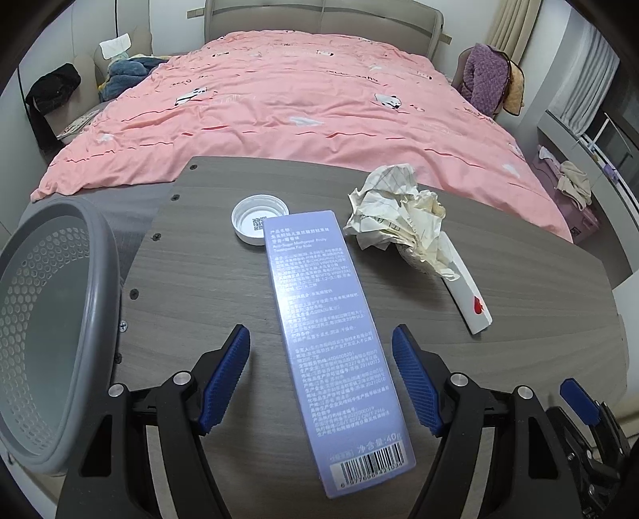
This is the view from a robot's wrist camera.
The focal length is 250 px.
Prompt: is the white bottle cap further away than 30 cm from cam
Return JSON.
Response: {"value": false}

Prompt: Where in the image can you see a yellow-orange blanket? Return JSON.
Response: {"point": null}

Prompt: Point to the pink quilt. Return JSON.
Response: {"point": [288, 108]}

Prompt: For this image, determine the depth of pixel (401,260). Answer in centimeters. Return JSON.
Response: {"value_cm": 18}

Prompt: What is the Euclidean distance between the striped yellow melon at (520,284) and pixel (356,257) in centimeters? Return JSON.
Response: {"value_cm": null}

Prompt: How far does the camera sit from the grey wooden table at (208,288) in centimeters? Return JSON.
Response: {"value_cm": 15}

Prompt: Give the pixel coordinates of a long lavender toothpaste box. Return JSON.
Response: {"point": [324, 331]}

